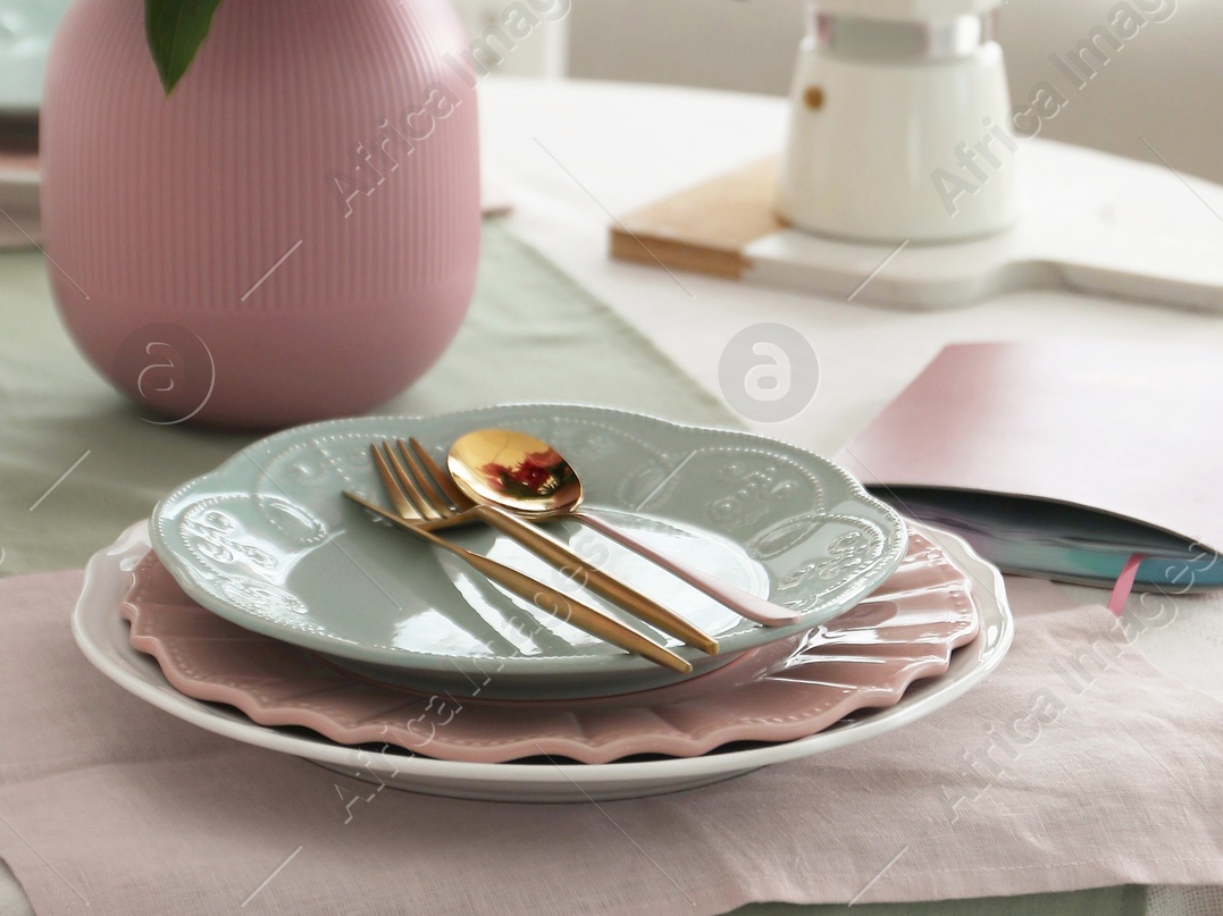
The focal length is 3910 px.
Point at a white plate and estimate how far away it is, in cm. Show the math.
Location: (520, 780)
Edges: (88, 657), (970, 690)
Span in the image = √((970 - 88)² + (690 - 657)²) = 883 px
Real span ≈ 26.5 cm
Distance from the camera = focal length · real span / span in the image = 3910 · 26.5 / 883 = 117.3 cm
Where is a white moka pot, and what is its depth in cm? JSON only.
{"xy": [907, 6], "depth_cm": 165.5}
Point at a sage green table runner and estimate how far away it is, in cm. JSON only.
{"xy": [117, 461], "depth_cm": 142.8}
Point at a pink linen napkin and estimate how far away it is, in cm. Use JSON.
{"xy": [512, 889], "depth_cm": 113.3}
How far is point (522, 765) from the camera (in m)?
1.152
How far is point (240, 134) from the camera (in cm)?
140.7
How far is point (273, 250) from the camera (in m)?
1.416
